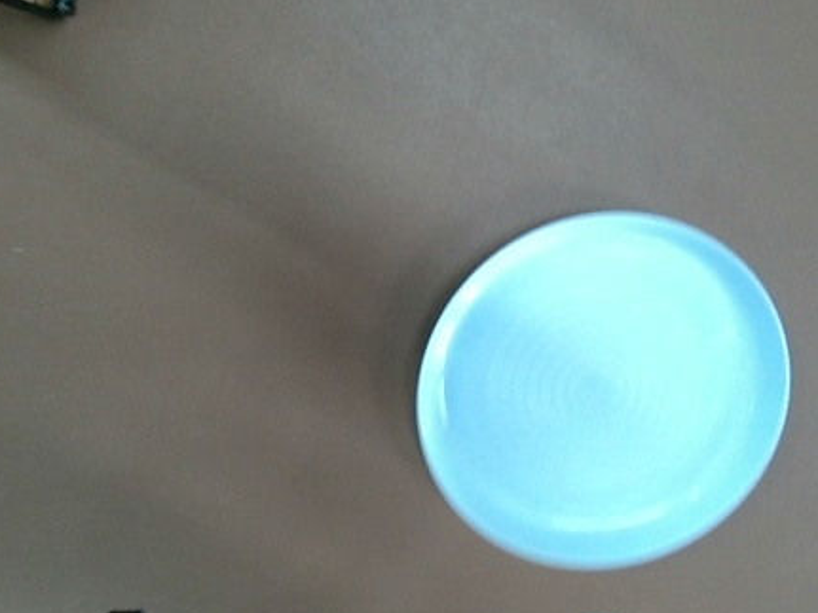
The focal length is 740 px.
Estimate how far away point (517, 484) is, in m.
0.39
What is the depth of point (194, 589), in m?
0.42
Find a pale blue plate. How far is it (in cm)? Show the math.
Position in the image: (606, 372)
Edge pixels: (418, 390), (788, 390)
Size in the image = 788 - 418 = 370 px
Real size ~ 18.5 cm
Depth = focal length * real size / size in the image = 740 * 18.5 / 370 = 37.0 cm
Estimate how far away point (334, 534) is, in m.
0.41
